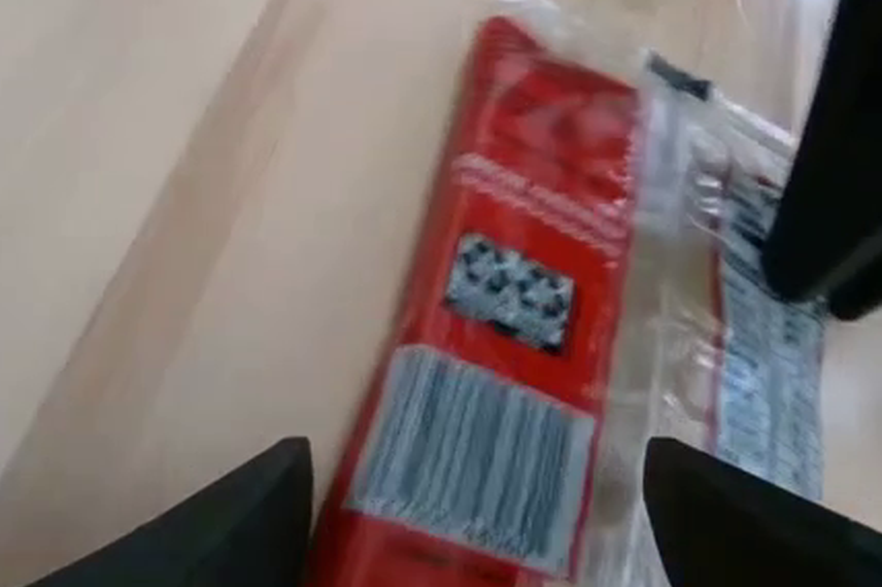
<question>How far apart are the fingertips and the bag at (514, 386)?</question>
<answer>1.5 cm.</answer>
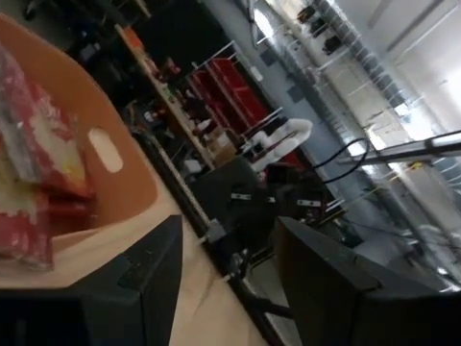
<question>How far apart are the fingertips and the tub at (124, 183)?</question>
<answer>25.8 cm.</answer>
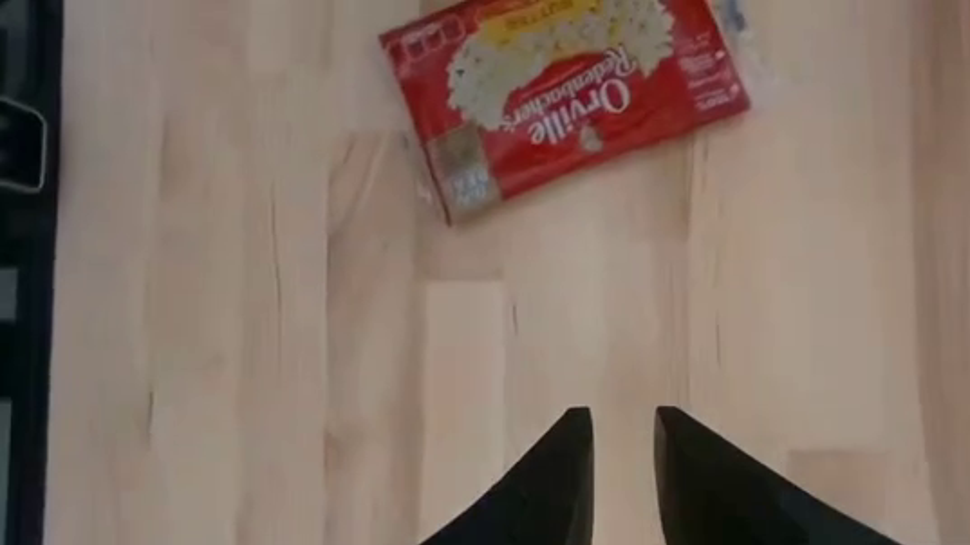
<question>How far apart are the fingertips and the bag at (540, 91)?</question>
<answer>22.9 cm.</answer>
